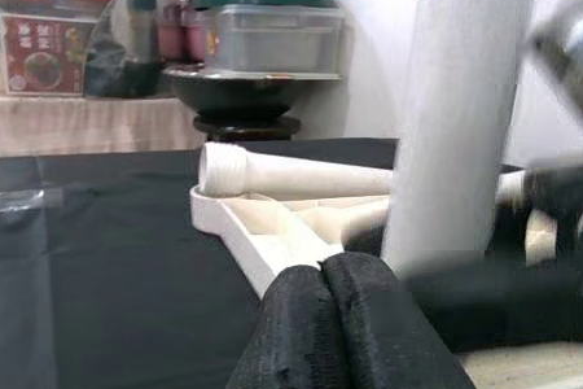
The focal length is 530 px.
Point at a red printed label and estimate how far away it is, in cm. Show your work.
Position in the image: (44, 48)
Edges: (47, 17), (47, 92)
Apparent size = 92 - 17 = 75 px
Physical size ~ 15.6 cm
Depth = focal length * physical size / apparent size = 530 * 15.6 / 75 = 110.2 cm
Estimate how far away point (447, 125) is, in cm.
12.8
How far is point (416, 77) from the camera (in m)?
0.132
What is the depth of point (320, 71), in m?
1.113
